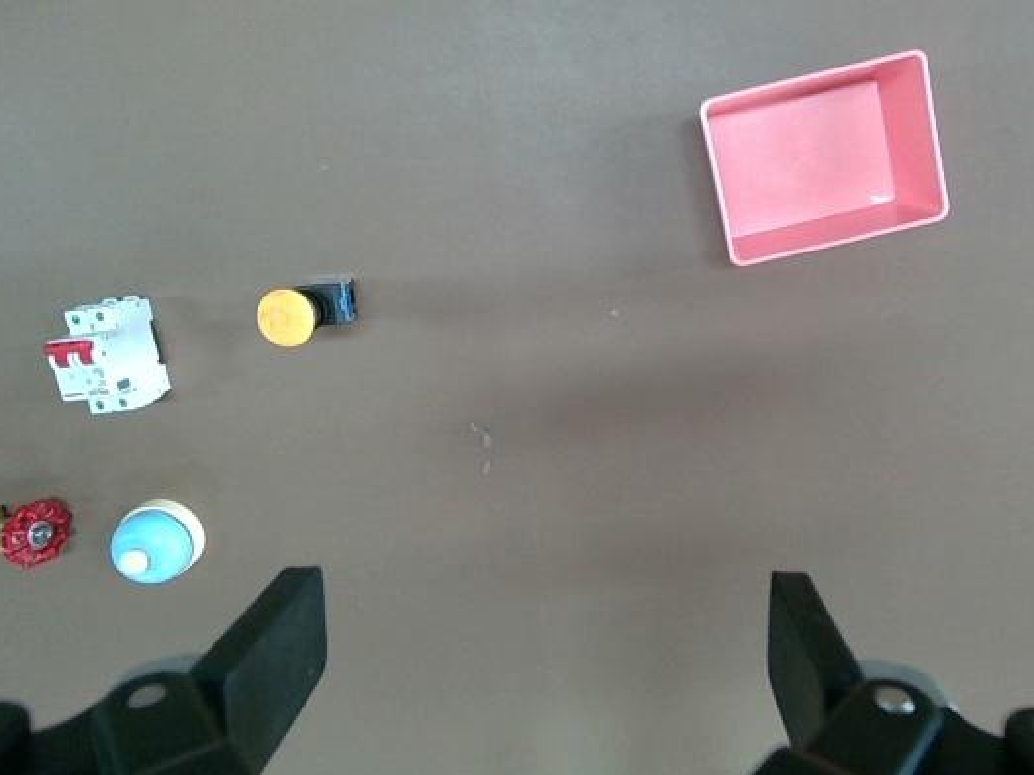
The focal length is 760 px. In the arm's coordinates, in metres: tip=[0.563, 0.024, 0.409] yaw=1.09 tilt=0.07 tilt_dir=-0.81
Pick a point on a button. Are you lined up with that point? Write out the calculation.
Button: at (294, 314)
Where the gripper would land: (596, 297)
Gap right in the image ≈ -0.196 m
Gap up in the image ≈ 0.003 m
Image right, in the arm's axes = (cos(yaw), sin(yaw)) = (cos(1.09), sin(1.09)) = (0.462, 0.887)
Image up, in the arm's axes = (-sin(yaw), cos(yaw)) = (-0.887, 0.462)
Move = gap right × image right + gap up × image up = -0.196 × (0.462, 0.887) + 0.003 × (-0.887, 0.462) = (-0.093, -0.172) m
Goal = tip + move = (0.563, 0.024) + (-0.093, -0.172) = (0.470, -0.148) m
Distance to move = √((-0.093)² + (-0.172)²) = 0.196 m
Lined up (within 0.02 m)? 0.196 ≥ 0.02, so no
